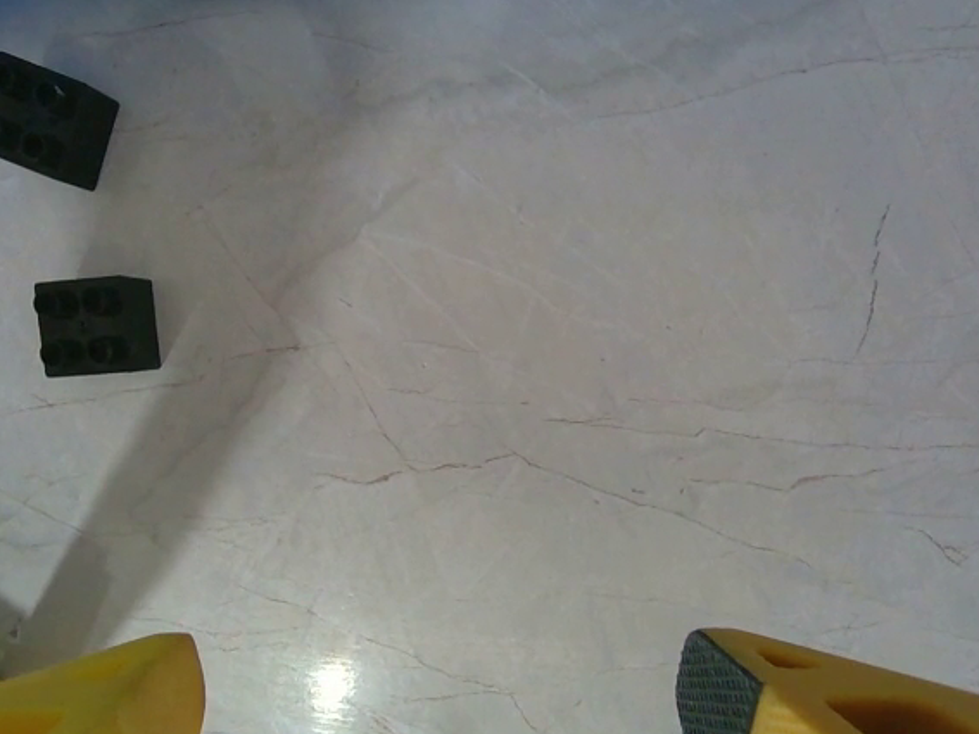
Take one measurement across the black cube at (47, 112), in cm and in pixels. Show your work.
Actual size ≈ 3.1 cm
Edge pixels: (26, 168), (62, 76)
Apparent size = sqrt((62 - 26)^2 + (168 - 76)^2) = 99 px
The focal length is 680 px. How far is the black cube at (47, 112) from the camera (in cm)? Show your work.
Distance = focal length * actual size / apparent size = 680 * 3.1 / 99 = 21.3 cm
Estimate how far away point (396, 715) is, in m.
0.247
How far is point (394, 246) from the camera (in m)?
0.225
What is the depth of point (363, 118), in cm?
22.1
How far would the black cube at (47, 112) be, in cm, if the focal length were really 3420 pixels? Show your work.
Distance = focal length * actual size / apparent size = 3420 * 3.1 / 99 = 107.1 cm
